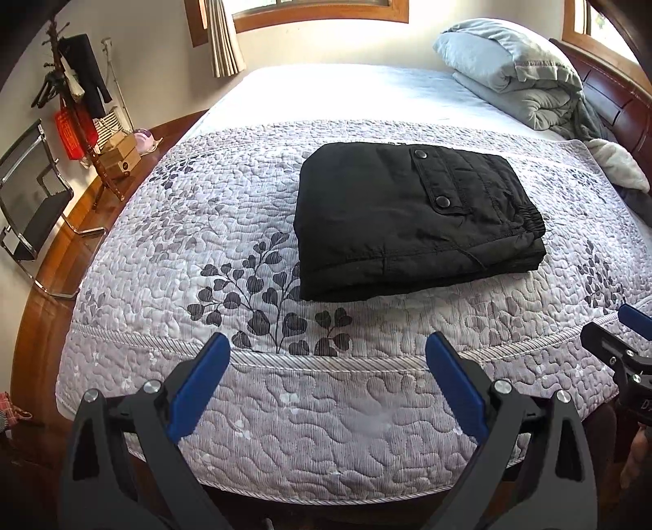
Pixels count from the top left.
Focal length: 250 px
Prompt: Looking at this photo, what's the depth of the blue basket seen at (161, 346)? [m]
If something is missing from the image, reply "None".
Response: None

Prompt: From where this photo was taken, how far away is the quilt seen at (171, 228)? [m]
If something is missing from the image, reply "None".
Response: Approximately 0.352 m.

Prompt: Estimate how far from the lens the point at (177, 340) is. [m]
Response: Roughly 0.251 m from the viewpoint.

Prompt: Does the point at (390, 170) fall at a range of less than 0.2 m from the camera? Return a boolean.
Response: False

